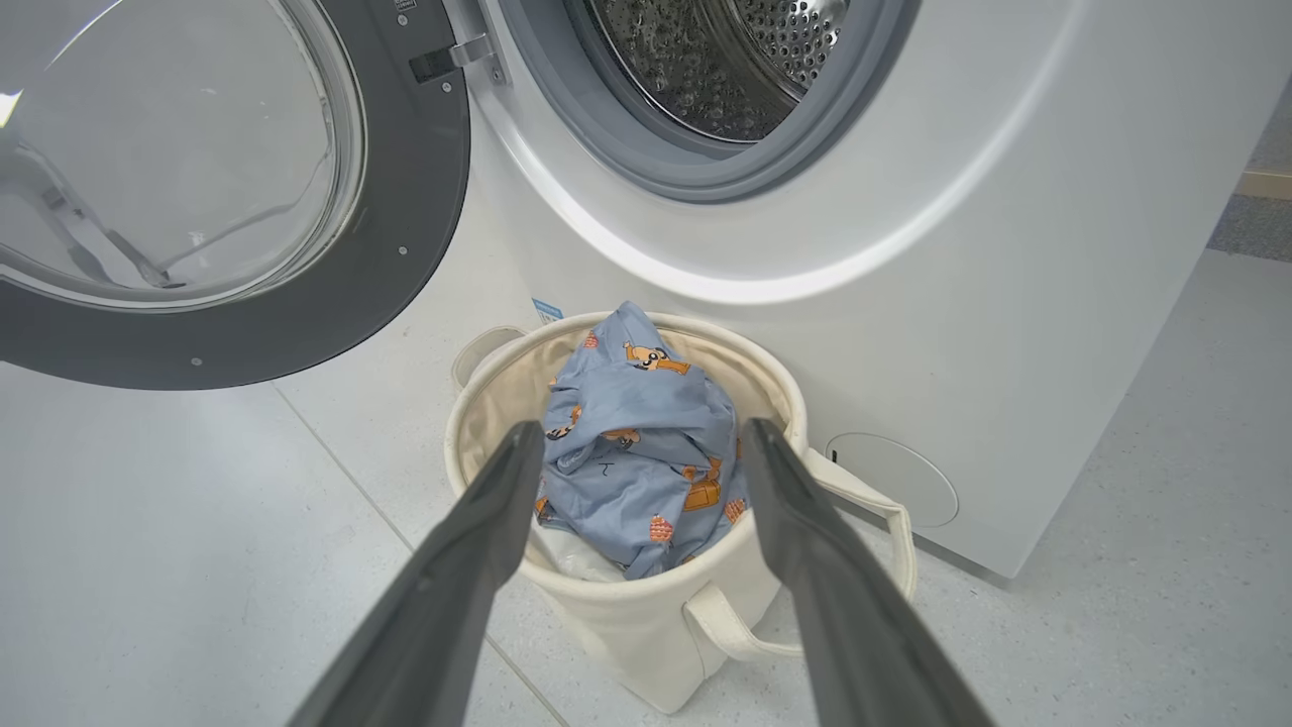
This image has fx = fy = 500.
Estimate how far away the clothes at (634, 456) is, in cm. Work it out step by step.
Real size ≈ 17.4 cm
Edge pixels: (565, 530), (710, 377)
Apparent size = √((710 - 565)² + (530 - 377)²) = 211 px
Distance from the camera = focal length · real size / apparent size = 500 · 17.4 / 211 = 41.2 cm
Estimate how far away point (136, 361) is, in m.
0.410
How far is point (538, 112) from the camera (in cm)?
47.6
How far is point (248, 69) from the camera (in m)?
0.352
